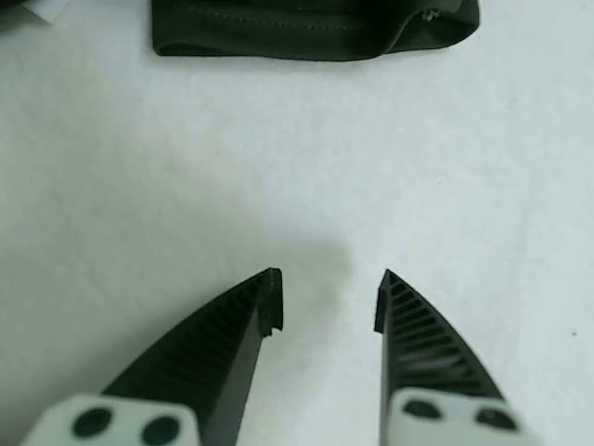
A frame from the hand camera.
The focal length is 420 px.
What's the z-distance of the spot at (452, 18) from the camera (cm)? Number only. Answer: 14.0
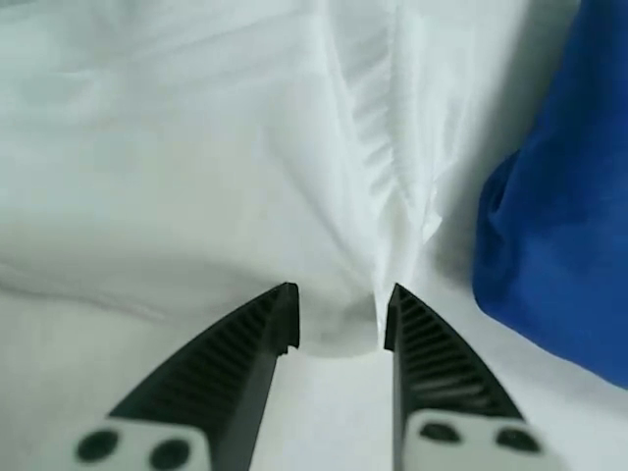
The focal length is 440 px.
What's the z-distance of the white shirt located at (197, 147) from the camera (cm)? Number only. Answer: 14.8
